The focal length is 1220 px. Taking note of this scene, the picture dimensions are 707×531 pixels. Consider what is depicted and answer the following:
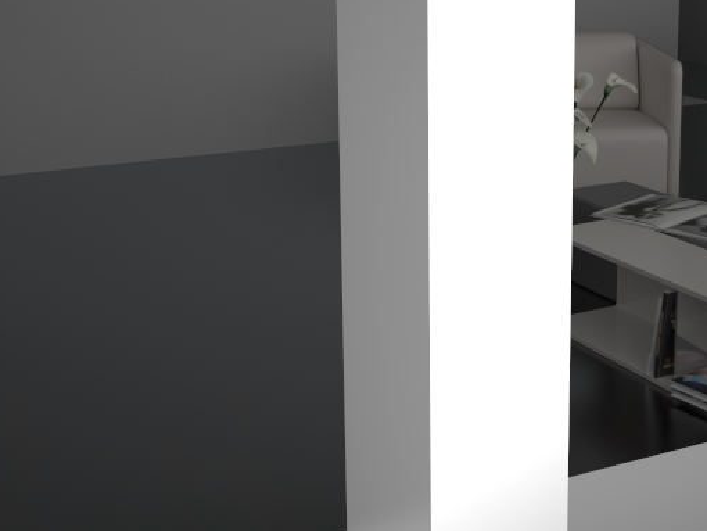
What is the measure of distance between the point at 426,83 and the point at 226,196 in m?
5.11

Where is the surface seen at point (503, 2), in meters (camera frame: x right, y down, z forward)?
(0.07, -0.12, 0.56)

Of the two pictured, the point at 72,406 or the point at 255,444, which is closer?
the point at 255,444

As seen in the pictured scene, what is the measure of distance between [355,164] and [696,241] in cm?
319

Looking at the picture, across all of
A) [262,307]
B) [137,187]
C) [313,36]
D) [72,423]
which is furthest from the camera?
[313,36]

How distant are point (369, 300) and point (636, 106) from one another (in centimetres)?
511

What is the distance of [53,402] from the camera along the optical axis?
3449mm

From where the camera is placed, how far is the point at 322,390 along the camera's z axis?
11.4 ft

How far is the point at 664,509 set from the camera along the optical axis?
100cm

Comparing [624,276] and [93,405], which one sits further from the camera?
[624,276]

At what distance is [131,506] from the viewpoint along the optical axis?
9.45 feet

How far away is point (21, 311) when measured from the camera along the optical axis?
13.7ft

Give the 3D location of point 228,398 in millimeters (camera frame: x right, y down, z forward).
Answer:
(-340, 358, 3442)

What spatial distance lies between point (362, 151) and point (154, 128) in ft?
19.2

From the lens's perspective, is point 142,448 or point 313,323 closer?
point 142,448

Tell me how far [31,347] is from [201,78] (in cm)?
280

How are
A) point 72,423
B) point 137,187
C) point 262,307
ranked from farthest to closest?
point 137,187 → point 262,307 → point 72,423

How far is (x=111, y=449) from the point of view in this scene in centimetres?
316

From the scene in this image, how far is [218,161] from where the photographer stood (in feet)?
20.8

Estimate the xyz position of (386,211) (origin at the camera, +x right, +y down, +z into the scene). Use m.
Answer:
(0.02, -0.03, 0.62)

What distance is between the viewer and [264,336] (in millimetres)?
3890

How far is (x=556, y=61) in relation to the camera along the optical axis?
0.58 m

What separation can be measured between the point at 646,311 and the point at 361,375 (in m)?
3.33
